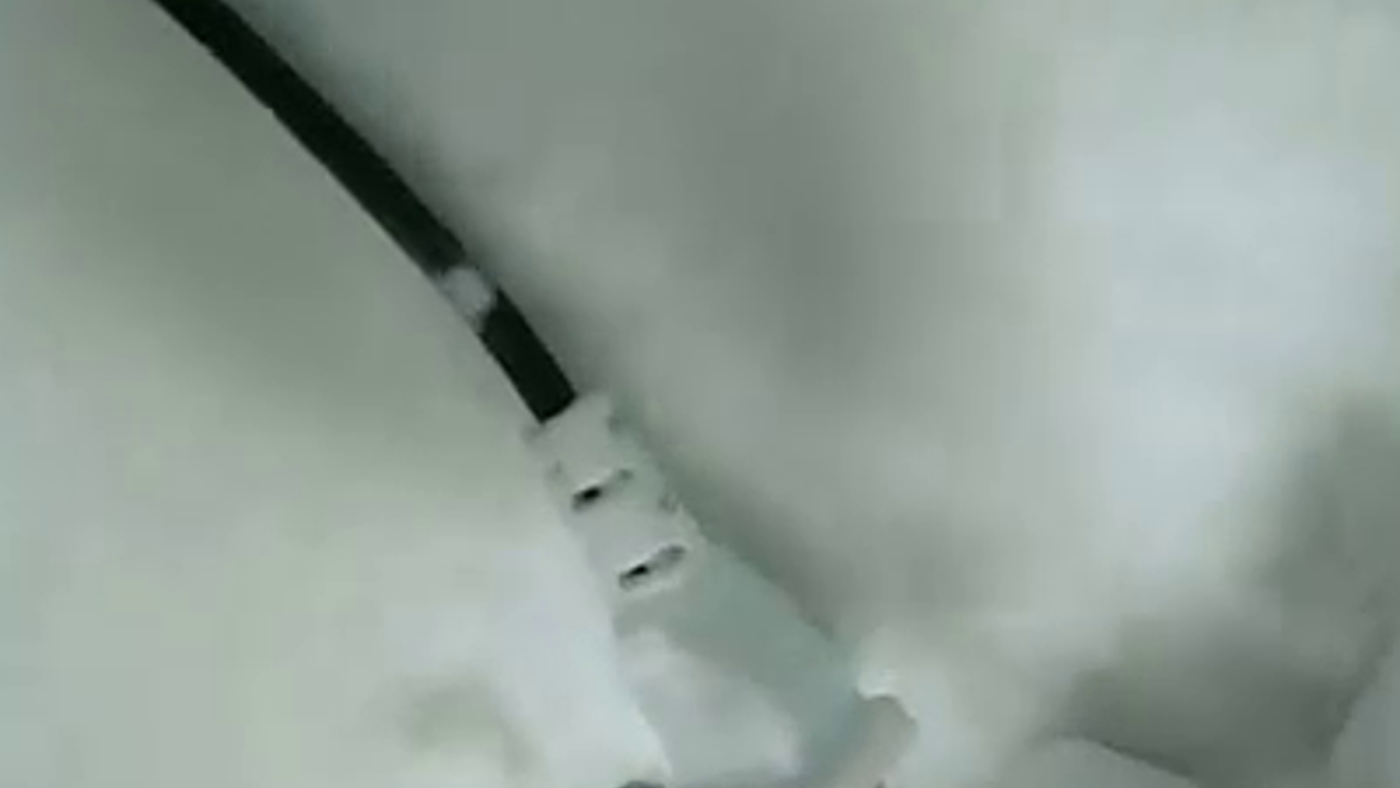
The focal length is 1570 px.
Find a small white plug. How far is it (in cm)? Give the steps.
Pixel: (778, 751)
Endpoints: (661, 748), (800, 614)
Apparent size = √((800 - 661)² + (748 - 614)²) = 193 px
Real size ≈ 1.7 cm
Distance from the camera = focal length × real size / apparent size = 1570 × 1.7 / 193 = 13.8 cm
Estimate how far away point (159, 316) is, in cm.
13.2
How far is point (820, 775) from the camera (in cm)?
13.4
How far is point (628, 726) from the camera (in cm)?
15.1
